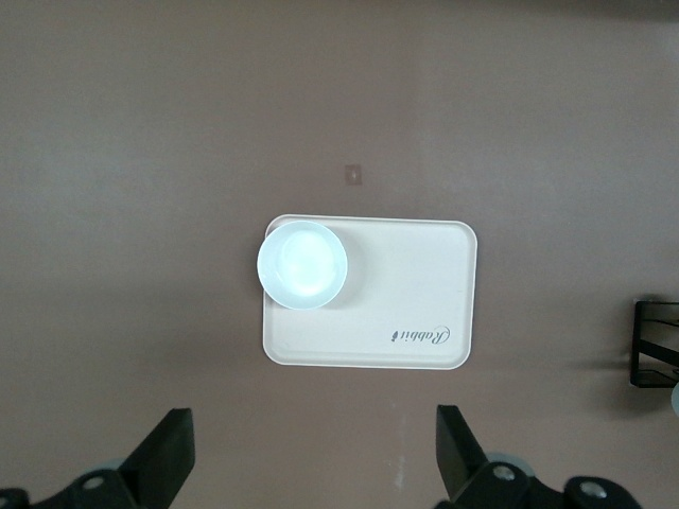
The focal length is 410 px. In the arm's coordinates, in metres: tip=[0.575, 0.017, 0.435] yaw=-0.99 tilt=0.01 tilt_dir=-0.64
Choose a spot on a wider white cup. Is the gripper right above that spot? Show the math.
Wider white cup: pixel (302, 257)
Where the gripper would land: (334, 278)
Gap right in the image ≈ -0.044 m
Gap up in the image ≈ 0.030 m
Image right, in the arm's axes = (cos(yaw), sin(yaw)) = (cos(-0.99), sin(-0.99)) = (0.549, -0.836)
Image up, in the arm's axes = (-sin(yaw), cos(yaw)) = (0.836, 0.549)
Move = gap right * image right + gap up * image up = -0.044 * (0.549, -0.836) + 0.030 * (0.836, 0.549) = (0.001, 0.053) m
Target = tip + move = (0.575, 0.017) + (0.001, 0.053) = (0.576, 0.070) m
Length of the move = sqrt(0.001^2 + 0.053^2) = 0.053 m
Lined up (within 0.02 m)? 0.053 >= 0.02, so no
